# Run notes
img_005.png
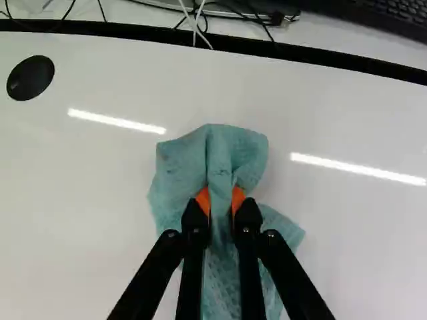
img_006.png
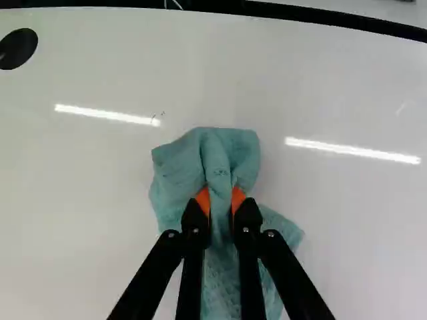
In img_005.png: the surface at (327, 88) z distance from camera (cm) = 24.7
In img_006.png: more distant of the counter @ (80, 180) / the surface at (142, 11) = surface at (142, 11)
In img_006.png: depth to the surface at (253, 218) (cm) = 12.3
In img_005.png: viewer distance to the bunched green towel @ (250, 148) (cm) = 18.8
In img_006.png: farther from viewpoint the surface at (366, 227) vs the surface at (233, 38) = surface at (233, 38)
